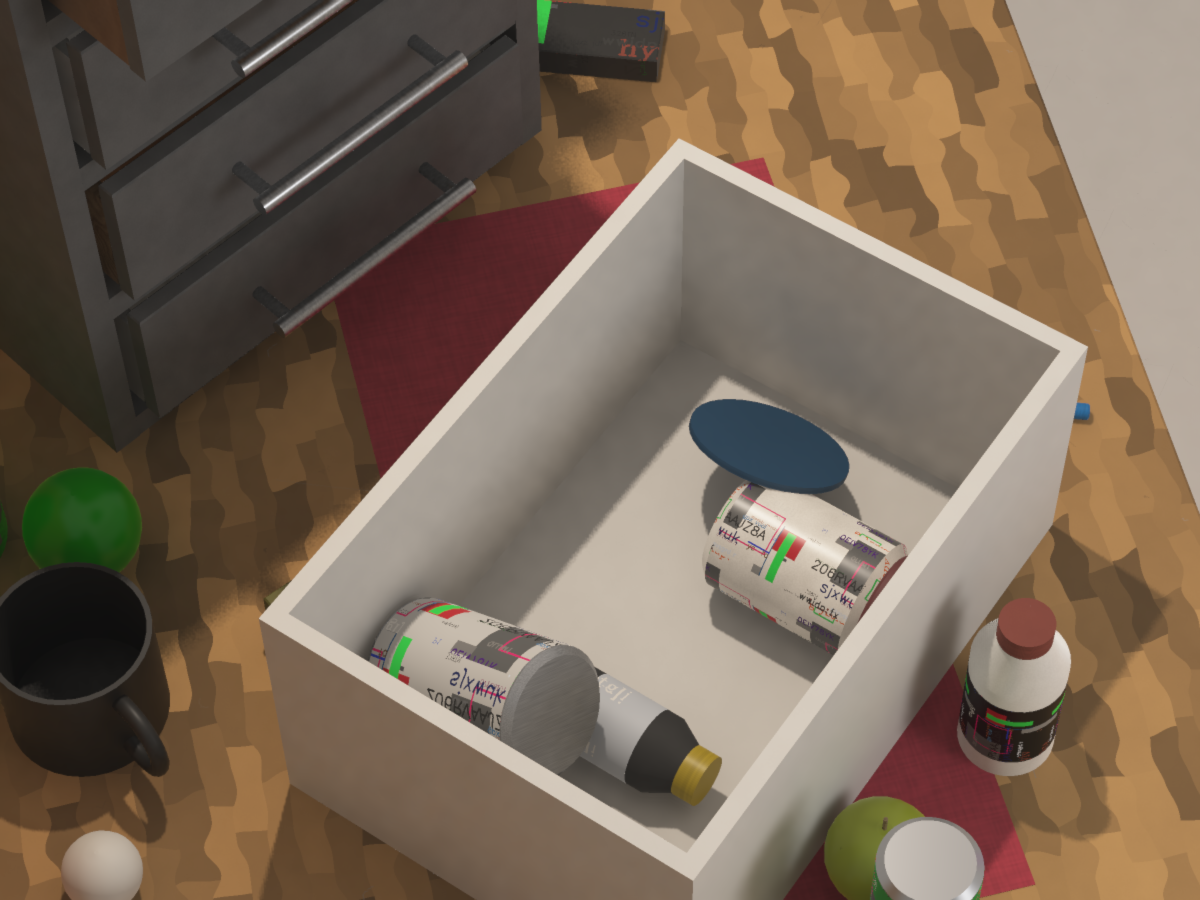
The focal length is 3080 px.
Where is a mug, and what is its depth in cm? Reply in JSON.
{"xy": [78, 656], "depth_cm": 172.4}
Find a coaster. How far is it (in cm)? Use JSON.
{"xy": [769, 446], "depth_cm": 173.4}
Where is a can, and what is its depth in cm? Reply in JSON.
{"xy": [495, 677], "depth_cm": 158.9}
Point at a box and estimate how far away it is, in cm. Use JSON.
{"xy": [600, 40], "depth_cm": 196.4}
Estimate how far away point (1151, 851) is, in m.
1.65
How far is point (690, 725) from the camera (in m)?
1.70
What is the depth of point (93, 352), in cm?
172.8
